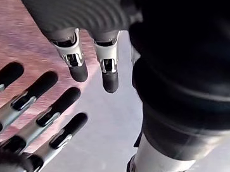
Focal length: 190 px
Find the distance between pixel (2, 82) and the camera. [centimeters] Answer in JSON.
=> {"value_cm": 18.9}
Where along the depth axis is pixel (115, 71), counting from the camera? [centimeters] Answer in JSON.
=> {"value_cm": 19.9}
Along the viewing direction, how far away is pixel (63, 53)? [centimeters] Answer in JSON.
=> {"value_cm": 17.0}
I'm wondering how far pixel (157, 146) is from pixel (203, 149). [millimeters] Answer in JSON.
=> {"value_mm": 19}
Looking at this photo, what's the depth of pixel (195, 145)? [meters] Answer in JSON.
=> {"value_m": 0.065}
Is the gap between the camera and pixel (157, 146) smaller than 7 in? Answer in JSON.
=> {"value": true}
